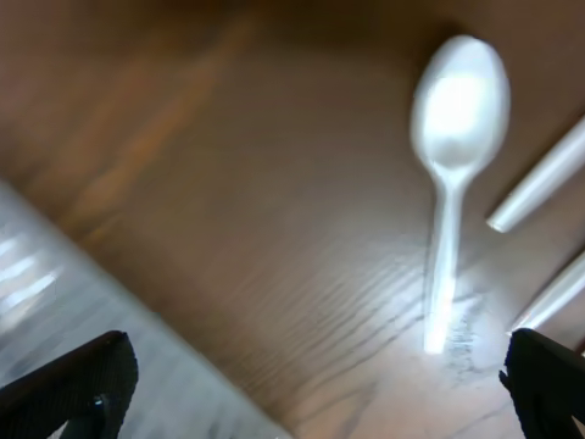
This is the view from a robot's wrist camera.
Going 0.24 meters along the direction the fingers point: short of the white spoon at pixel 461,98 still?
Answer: No.
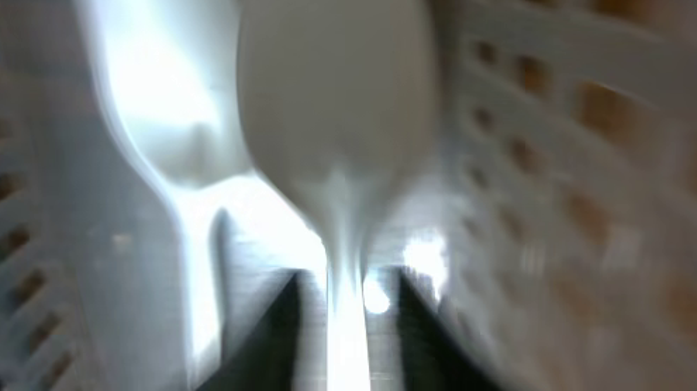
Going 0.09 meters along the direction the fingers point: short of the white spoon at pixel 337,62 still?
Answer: No.
